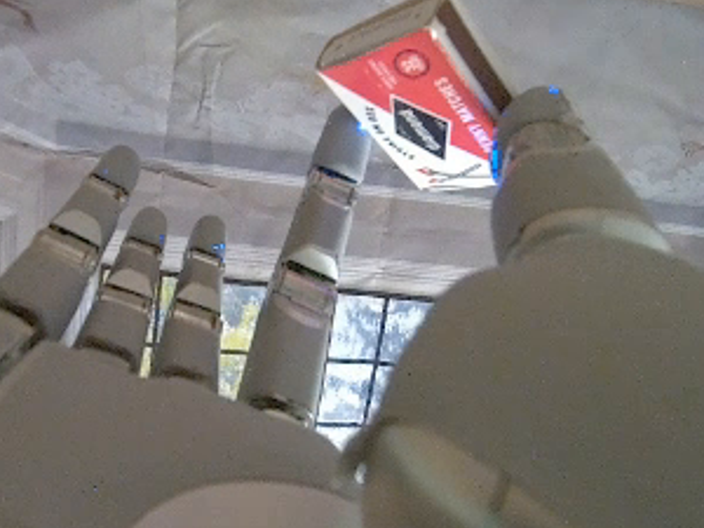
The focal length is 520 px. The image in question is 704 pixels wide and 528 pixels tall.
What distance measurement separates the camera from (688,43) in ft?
2.201

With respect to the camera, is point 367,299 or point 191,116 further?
point 367,299

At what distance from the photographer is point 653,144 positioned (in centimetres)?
66.5

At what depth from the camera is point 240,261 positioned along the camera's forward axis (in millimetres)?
497

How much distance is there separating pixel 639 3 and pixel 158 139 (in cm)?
51.5

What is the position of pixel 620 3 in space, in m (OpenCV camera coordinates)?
(0.262, -0.247, 0.621)

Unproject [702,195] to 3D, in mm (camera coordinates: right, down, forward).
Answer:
(379, -71, 710)

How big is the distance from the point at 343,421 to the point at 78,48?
0.431 metres

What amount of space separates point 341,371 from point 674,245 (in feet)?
1.325

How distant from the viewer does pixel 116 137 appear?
0.437 meters

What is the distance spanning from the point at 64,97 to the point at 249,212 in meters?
0.195

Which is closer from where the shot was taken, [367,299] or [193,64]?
[193,64]

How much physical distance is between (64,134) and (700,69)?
2.229ft

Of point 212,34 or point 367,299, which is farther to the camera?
point 367,299

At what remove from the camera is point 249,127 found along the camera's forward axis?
0.483 meters

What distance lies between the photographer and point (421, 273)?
56.8cm

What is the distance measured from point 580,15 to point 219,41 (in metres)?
0.371

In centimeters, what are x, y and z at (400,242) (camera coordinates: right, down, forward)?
(4.2, -2.0, 55.4)

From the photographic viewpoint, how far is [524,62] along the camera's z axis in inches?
22.89

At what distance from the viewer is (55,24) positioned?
40.2 centimetres

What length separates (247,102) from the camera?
0.480m
